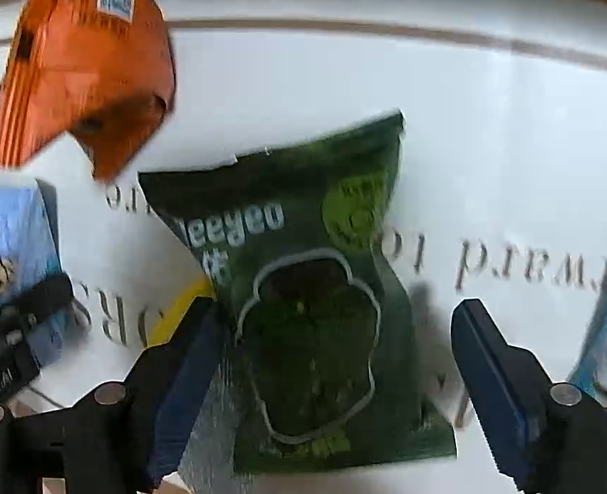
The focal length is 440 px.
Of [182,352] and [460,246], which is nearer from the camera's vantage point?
[182,352]

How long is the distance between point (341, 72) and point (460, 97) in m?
0.044

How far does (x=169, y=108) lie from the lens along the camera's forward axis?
0.548 feet

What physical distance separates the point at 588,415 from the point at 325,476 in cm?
16.7

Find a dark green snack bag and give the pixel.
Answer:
(318,301)

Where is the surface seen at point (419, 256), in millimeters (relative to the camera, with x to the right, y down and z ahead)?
(43, 4, 160)

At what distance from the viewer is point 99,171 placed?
0.184 m

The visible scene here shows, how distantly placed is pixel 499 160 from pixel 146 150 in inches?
5.61

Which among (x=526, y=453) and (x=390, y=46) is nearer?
(x=526, y=453)

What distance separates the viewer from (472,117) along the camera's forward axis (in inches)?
5.54

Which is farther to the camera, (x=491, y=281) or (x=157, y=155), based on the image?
(x=157, y=155)

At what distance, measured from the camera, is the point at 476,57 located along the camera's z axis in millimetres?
134

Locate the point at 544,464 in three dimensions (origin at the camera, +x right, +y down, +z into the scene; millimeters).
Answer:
(42, 41, 63)

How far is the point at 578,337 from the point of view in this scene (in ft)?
0.493

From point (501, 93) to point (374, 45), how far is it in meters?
0.049

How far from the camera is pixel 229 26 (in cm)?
15.5

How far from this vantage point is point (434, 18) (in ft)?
0.440

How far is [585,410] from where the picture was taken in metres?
0.066

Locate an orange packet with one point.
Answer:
(83, 65)
